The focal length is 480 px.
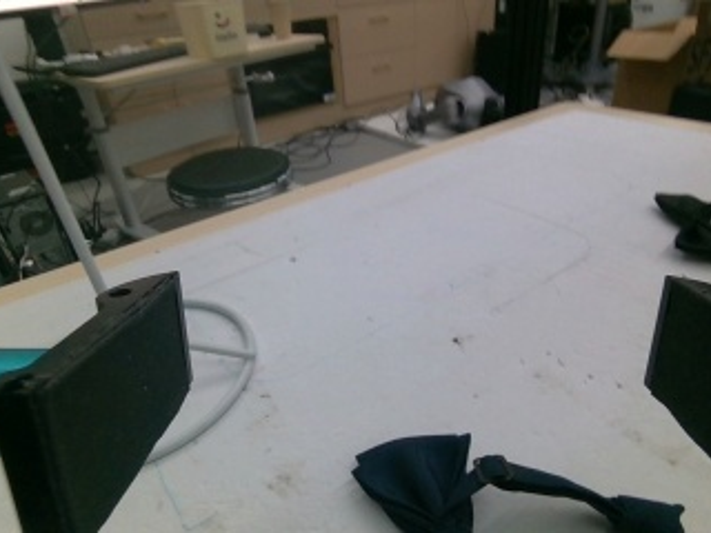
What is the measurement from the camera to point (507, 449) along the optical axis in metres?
0.22

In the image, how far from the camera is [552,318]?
0.961 ft

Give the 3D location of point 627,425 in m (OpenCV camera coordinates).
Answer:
(0.129, 0.075, 0.223)

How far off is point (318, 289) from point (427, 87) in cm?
314.9

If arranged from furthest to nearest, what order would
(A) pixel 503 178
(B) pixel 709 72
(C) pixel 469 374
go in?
(B) pixel 709 72, (A) pixel 503 178, (C) pixel 469 374

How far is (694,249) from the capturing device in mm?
327

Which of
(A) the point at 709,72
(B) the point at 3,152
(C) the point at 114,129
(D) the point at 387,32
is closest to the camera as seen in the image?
(C) the point at 114,129

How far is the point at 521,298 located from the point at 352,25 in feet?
9.20

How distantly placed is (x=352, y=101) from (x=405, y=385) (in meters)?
2.88

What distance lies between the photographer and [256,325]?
31.2 cm

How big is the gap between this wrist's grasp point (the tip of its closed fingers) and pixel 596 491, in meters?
0.15

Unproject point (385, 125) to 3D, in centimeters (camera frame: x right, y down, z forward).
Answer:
(17.4, -81.1, 275.7)

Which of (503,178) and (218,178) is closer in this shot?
(503,178)

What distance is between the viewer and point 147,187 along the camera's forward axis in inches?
90.18

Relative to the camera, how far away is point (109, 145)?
1603mm

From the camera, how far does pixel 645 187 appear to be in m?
0.44

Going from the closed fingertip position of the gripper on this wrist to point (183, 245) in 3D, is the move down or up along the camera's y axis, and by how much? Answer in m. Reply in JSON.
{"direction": "up", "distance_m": 0.024}

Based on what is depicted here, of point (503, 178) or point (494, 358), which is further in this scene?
point (503, 178)

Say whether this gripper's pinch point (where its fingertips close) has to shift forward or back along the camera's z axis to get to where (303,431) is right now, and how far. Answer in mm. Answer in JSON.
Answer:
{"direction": "forward", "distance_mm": 124}

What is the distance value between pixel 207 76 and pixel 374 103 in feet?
3.86

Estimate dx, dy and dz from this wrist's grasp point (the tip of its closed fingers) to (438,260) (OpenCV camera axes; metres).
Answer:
(0.049, -0.010, 0.248)

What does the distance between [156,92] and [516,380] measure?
2258mm

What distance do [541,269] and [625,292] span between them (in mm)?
56

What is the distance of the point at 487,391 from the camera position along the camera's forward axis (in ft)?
0.81

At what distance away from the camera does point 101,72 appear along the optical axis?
4.137 ft

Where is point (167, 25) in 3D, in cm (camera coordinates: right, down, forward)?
(-80.6, -103.8, 207.1)

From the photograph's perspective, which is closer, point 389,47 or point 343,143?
point 343,143
